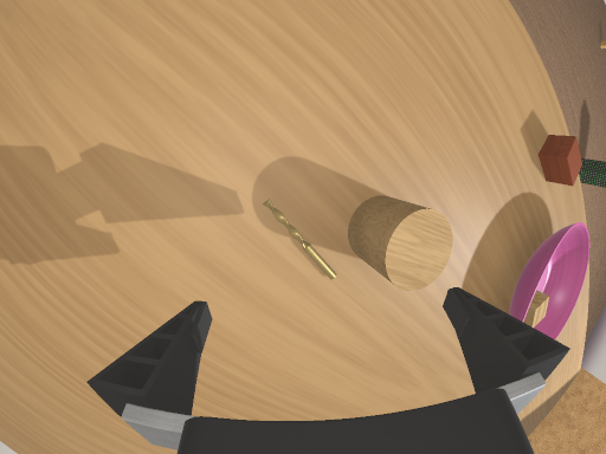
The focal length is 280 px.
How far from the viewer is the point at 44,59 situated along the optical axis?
9.6cm

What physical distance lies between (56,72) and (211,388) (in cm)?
23.6

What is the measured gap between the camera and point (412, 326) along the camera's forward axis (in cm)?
20.8

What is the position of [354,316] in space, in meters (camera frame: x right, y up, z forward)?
(0.036, -0.063, 0.189)

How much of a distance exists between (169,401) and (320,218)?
4.87 inches

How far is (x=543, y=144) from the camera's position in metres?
0.21

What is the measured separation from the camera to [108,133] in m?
0.12

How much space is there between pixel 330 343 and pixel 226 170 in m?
0.14

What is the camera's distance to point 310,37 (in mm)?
137

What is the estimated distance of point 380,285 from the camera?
0.19 m

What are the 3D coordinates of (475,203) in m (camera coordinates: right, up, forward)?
(0.137, 0.018, 0.195)

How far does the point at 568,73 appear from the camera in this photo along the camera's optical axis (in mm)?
1000

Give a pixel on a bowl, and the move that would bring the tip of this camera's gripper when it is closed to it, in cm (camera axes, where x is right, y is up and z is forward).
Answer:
(555, 279), offset (31.6, -3.4, 14.1)

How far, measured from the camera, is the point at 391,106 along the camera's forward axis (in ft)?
0.52

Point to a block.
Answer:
(536, 309)

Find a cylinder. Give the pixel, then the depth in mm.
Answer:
(401, 240), 129 mm

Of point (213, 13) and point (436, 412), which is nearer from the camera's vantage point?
point (436, 412)

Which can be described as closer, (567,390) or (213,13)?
(213,13)

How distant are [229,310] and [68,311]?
115 millimetres

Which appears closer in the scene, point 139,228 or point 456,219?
point 139,228
